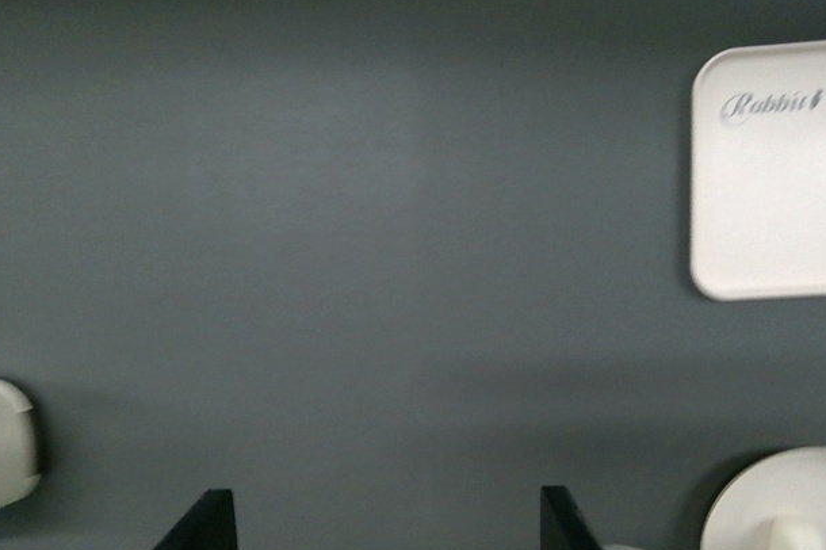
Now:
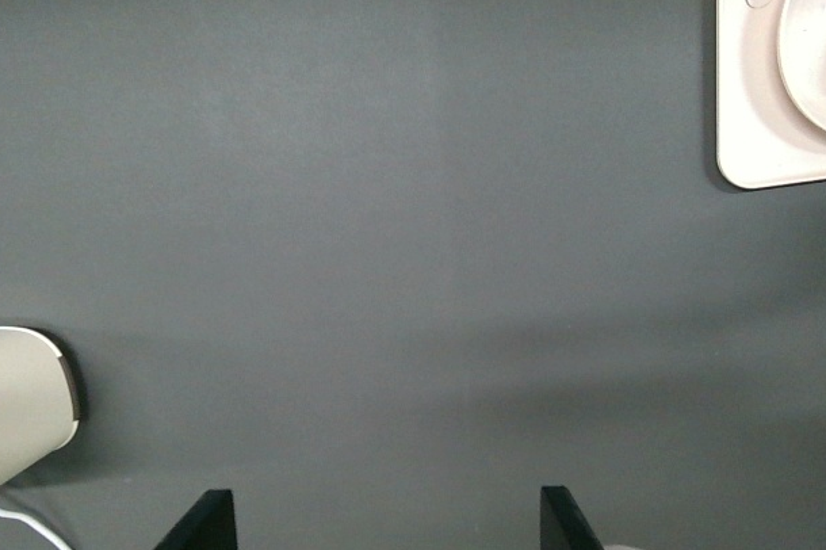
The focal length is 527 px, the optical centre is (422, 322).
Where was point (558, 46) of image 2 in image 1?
[535, 149]
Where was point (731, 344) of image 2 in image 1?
[699, 451]
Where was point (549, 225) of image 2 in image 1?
[518, 319]
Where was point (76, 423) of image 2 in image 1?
[38, 476]
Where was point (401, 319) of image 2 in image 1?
[366, 399]
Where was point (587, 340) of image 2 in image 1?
[551, 435]
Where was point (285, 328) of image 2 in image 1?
[250, 399]
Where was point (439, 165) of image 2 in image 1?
[412, 254]
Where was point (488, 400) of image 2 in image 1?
[448, 487]
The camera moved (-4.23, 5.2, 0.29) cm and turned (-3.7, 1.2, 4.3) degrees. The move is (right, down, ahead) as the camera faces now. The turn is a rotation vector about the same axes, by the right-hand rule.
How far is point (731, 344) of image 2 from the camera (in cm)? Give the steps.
Match in image 1: (699, 451)
Lens distortion: small
With the camera's turn undone = (699, 451) rotated by (3.7, -1.2, -4.3) degrees = (689, 394)
Shift in y = 394 − 344 = 50 px
Pixels from centre = 394 − 322 = 72 px
Depth = (focal length × move down − pixels from centre × move ahead) ÷ shift = (527 × 5.2 − 72 × 0.29) ÷ 50 = (2740.4 − 20.88) ÷ 50 = 2719.52 ÷ 50 = 54.4 cm
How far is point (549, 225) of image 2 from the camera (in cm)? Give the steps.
Match in image 1: (518, 319)
Lens distortion: small
With the camera's turn undone = (518, 319) rotated by (3.7, -1.2, -4.3) degrees = (505, 278)
Shift in y = 278 − 225 = 53 px
Pixels from centre = 278 − 322 = -44 px
Depth = (focal length × move down − pixels from centre × move ahead) ÷ shift = (527 × 5.2 − (-44) × 0.29) ÷ 53 = (2740.4 − (-12.76)) ÷ 53 = 2753.16 ÷ 53 = 51.9 cm
